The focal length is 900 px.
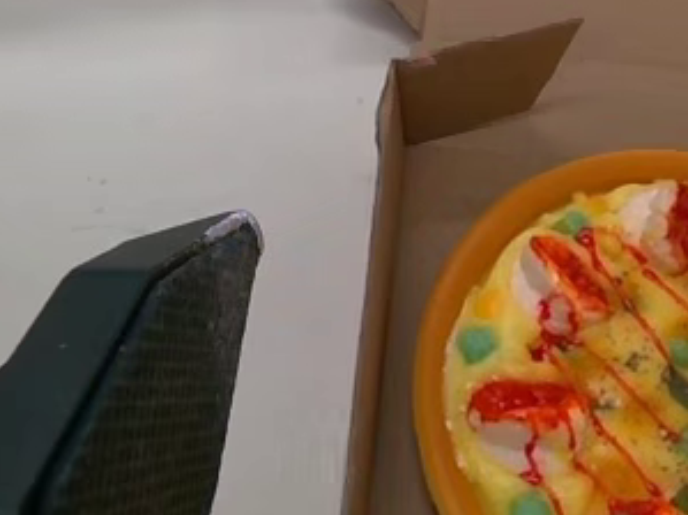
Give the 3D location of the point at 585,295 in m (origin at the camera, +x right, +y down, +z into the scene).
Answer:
(0.065, 0.011, 0.242)

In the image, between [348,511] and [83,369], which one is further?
[348,511]

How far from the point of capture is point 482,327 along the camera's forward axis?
0.807 ft

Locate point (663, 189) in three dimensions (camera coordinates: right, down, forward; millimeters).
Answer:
(94, -20, 257)

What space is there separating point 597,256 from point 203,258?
0.605 feet

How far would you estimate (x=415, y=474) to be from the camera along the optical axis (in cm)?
25.5

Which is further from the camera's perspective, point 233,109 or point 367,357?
point 233,109

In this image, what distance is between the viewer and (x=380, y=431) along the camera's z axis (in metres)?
0.260

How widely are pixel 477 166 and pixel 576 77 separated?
0.176 ft

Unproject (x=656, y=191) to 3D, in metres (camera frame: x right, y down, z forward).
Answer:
(0.093, -0.019, 0.261)

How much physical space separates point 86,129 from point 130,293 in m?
0.244

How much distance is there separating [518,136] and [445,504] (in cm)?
13.2

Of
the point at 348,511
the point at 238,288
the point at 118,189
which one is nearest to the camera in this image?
the point at 238,288

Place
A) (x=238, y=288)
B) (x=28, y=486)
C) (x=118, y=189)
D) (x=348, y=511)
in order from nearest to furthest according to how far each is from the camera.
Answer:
(x=28, y=486) → (x=238, y=288) → (x=348, y=511) → (x=118, y=189)

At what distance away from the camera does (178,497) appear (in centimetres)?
8.1

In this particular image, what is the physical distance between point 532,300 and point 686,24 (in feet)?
0.480

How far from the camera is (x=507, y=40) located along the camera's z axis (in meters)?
0.273

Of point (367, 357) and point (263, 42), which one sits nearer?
point (367, 357)

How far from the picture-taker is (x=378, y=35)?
32.6 cm

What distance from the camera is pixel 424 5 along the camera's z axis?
321mm

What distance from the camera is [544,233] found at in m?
0.259

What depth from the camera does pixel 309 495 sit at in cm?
25.4
